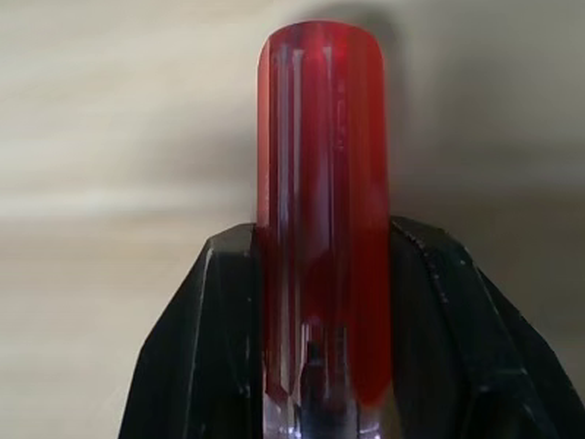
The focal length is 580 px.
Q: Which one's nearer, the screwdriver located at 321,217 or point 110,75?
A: the screwdriver located at 321,217
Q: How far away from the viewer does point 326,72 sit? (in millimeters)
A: 93 millimeters
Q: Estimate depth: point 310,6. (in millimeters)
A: 122 millimeters
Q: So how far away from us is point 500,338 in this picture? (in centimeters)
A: 6.9 centimeters
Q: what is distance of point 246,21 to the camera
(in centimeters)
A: 12.5 centimeters
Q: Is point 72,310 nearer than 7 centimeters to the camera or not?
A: nope
